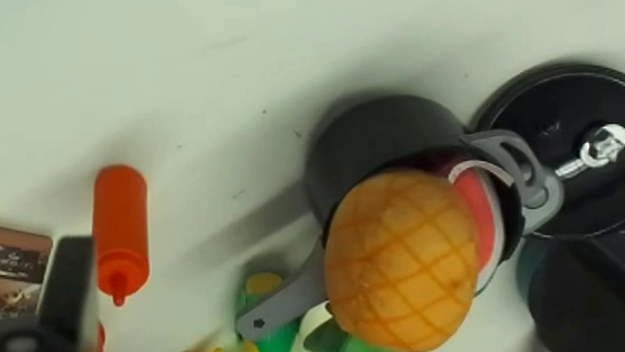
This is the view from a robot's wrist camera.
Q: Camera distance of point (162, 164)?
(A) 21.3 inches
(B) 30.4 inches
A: (A) 21.3 inches
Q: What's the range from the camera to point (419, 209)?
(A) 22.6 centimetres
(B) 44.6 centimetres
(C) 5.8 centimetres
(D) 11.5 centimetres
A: (B) 44.6 centimetres
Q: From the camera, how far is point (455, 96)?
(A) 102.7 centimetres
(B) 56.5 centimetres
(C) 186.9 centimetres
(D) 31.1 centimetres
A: (B) 56.5 centimetres
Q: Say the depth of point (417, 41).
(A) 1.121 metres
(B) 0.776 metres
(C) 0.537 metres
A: (C) 0.537 metres
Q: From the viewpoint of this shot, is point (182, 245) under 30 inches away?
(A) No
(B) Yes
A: (B) Yes
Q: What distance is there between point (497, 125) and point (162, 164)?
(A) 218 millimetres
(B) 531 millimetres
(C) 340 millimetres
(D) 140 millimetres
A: (A) 218 millimetres
